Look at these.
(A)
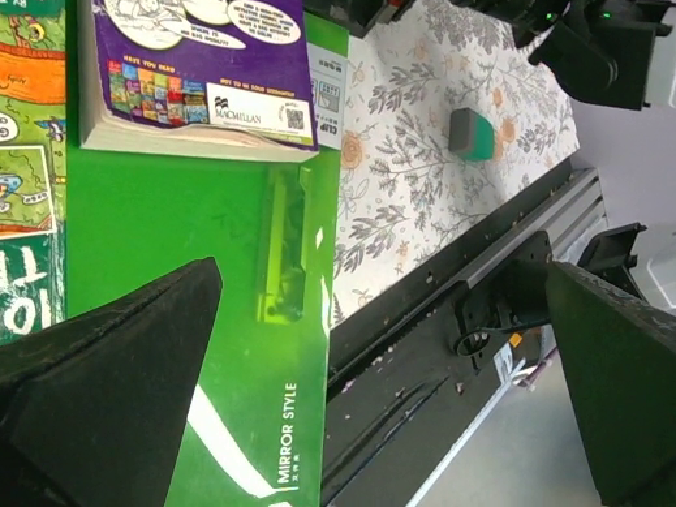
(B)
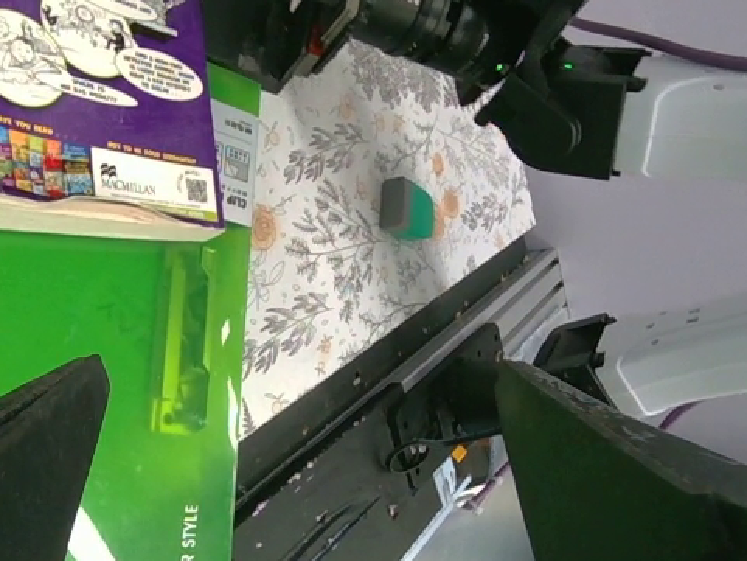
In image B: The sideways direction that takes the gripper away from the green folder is right.
